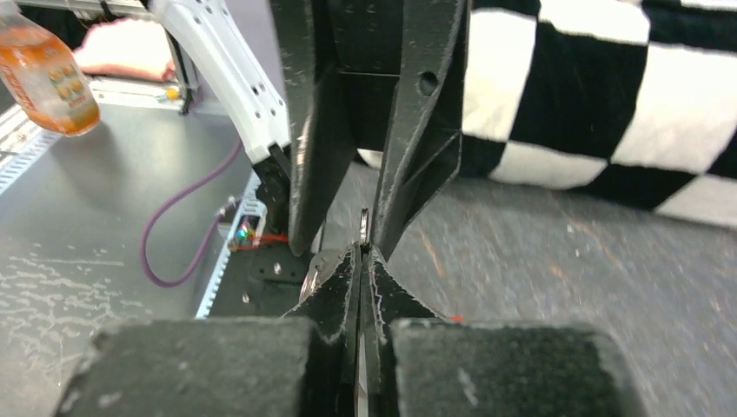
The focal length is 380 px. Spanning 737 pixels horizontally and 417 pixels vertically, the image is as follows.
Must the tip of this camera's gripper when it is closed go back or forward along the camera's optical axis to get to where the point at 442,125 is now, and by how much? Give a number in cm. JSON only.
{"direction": "forward", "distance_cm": 2.8}

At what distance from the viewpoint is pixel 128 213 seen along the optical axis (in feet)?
1.741

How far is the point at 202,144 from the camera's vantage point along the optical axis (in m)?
0.647

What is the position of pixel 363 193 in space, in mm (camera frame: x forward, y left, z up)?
(603, 5, 26)

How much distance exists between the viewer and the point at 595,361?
0.101 feet

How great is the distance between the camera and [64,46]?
569 mm

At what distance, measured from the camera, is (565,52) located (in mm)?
474

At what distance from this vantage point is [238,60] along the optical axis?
0.401 meters

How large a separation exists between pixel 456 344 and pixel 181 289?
1.621ft

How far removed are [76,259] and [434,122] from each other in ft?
1.671

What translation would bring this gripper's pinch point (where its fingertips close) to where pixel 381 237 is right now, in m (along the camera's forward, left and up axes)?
(0.004, -0.008, 0.005)

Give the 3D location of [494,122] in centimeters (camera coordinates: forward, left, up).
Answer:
(51.6, -17.6, 11.9)

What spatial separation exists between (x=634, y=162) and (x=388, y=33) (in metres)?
0.524

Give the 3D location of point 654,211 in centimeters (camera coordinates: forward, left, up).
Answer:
(61.5, -47.6, -0.3)

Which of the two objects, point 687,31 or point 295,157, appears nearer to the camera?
point 295,157

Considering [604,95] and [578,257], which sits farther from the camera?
[578,257]

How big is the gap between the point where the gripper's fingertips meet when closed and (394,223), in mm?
22

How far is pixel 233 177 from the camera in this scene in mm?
599

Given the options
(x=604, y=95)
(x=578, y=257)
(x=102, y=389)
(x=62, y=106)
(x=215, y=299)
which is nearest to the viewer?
(x=102, y=389)

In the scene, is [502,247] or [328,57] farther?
[502,247]

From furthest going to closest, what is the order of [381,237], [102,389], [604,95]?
1. [604,95]
2. [381,237]
3. [102,389]

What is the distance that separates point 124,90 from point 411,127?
796mm

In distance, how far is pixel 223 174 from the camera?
602 millimetres

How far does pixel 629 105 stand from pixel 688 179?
172mm

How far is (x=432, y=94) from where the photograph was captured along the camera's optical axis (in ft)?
0.482

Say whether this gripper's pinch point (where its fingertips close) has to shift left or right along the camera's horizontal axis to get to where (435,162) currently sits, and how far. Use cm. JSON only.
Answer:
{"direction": "right", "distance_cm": 3.7}

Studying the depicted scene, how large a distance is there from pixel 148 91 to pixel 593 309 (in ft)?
2.808
